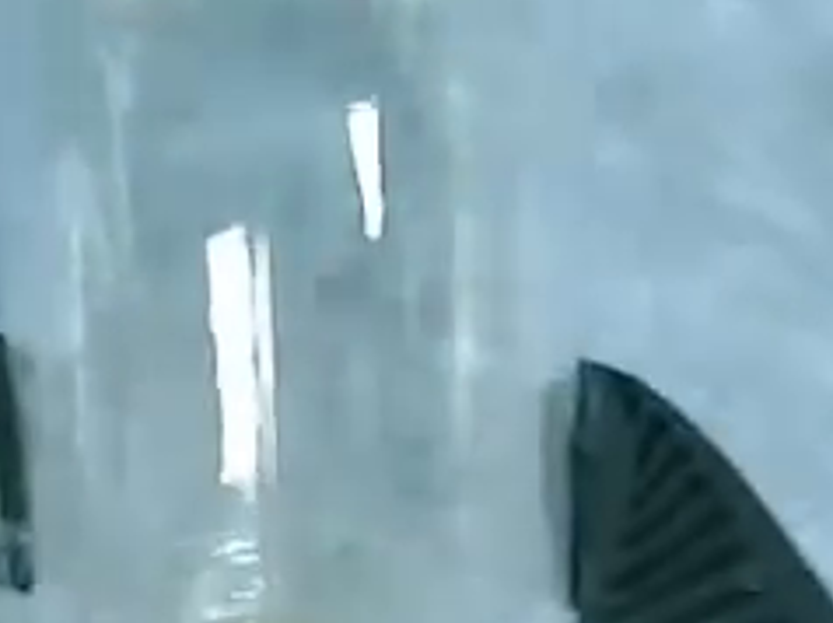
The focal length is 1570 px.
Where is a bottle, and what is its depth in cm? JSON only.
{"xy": [253, 75], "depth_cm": 12.2}
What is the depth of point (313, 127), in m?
0.123
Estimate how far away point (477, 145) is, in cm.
12.5
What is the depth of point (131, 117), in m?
0.124
